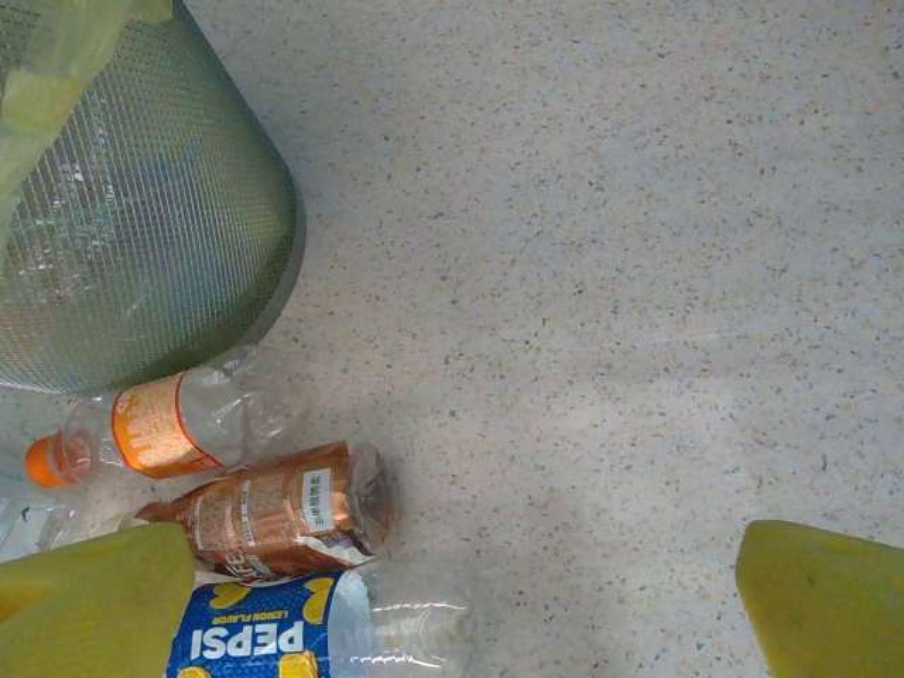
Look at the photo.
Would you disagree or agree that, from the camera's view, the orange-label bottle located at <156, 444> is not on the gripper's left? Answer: disagree
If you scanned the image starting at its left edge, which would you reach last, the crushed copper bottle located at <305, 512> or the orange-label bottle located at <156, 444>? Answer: the crushed copper bottle
